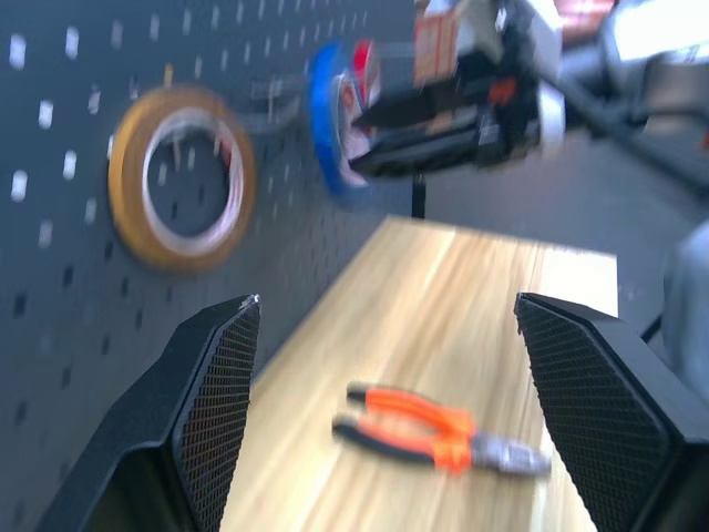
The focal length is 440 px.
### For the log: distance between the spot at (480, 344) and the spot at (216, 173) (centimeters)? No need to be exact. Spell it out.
Twenty-eight centimetres.

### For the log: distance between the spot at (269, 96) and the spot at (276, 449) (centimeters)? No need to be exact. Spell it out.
Twenty-six centimetres.

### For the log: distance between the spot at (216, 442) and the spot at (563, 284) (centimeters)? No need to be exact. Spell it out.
Forty-eight centimetres.

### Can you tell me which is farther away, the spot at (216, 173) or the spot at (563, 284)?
The spot at (563, 284).

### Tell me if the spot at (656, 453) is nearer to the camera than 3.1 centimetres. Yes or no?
No.

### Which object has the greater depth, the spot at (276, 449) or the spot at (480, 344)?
The spot at (480, 344).

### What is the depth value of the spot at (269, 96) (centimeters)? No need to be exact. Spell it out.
Thirty centimetres.

